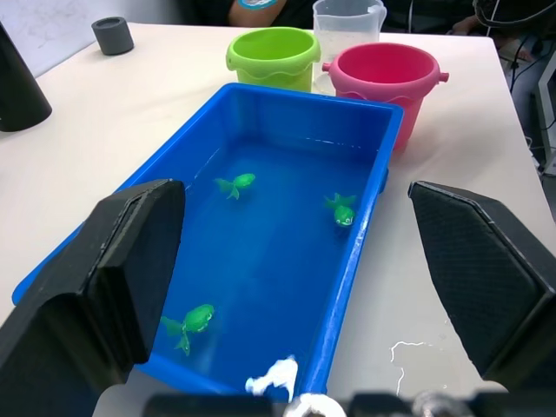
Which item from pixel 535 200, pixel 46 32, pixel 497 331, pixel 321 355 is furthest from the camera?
pixel 46 32

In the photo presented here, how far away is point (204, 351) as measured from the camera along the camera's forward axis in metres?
0.222

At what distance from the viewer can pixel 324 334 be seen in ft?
0.574

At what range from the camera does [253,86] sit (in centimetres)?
36.7

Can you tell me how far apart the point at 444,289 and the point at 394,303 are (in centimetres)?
17.2

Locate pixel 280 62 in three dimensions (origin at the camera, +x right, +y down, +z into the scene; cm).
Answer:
(0.5, -15.8, 36.6)

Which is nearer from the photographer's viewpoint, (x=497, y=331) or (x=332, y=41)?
(x=497, y=331)

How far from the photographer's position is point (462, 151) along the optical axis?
1.225 ft

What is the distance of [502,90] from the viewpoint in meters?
0.456

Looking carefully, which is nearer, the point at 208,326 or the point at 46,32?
the point at 208,326

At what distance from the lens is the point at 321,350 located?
16.9cm

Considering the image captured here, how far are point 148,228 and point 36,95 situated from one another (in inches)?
21.52

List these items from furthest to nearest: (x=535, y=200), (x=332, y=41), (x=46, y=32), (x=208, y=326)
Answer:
(x=46, y=32) > (x=332, y=41) > (x=535, y=200) > (x=208, y=326)

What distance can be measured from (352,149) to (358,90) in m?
0.060

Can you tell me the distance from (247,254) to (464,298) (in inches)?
8.58

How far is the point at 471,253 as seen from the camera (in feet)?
0.233

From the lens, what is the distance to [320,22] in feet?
1.427

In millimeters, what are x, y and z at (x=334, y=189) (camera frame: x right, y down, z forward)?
(58, -19, 333)

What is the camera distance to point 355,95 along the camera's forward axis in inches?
13.21

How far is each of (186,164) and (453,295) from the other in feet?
0.938

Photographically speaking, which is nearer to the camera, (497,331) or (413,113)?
(497,331)

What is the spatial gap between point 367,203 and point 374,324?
0.083 meters

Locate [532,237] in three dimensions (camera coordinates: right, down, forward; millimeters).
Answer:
(50, 6, 65)
